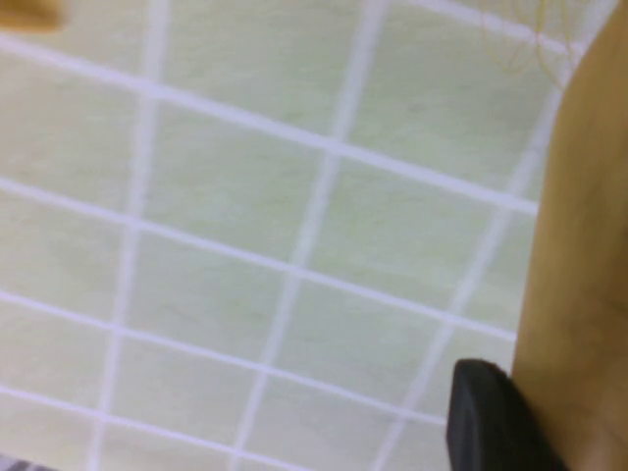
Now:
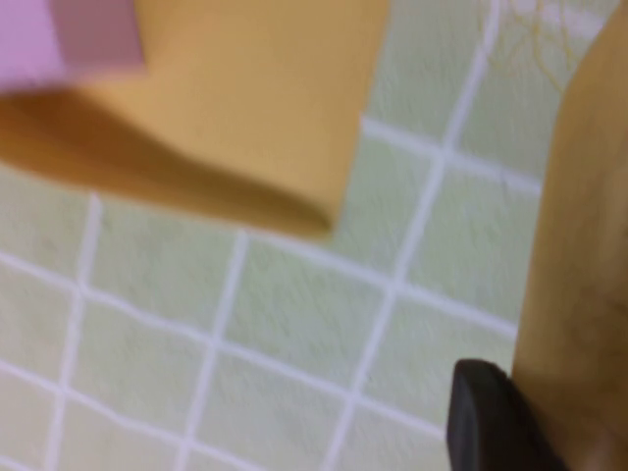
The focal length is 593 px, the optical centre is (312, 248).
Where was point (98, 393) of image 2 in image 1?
out of view
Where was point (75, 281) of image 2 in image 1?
out of view
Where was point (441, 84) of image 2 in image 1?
out of view
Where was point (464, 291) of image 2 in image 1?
[244, 94]
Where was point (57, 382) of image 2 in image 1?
out of view
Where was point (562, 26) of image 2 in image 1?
out of view
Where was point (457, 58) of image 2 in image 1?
out of view
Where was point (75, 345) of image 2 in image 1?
out of view
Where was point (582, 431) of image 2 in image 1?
on the gripper
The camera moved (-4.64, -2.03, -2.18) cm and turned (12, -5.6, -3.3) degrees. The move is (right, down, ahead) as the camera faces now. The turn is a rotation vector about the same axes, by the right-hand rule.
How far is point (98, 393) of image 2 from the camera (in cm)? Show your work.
Same point in image 1: out of view, so can't triangulate
Depth ≈ 21.4 cm
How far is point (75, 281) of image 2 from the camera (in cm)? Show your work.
Same point in image 1: out of view, so can't triangulate
Depth ≈ 20.1 cm
